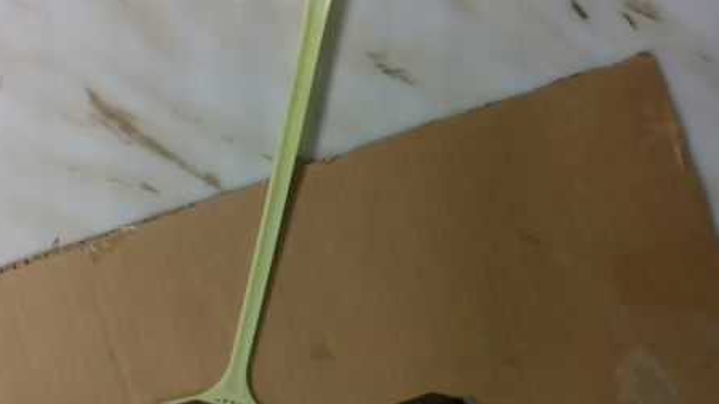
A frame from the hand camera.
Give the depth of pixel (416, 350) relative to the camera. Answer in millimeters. 419
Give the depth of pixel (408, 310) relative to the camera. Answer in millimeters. 419
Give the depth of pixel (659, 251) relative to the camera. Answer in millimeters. 428
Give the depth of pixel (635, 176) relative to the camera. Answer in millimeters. 428
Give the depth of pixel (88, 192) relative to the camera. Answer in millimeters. 412
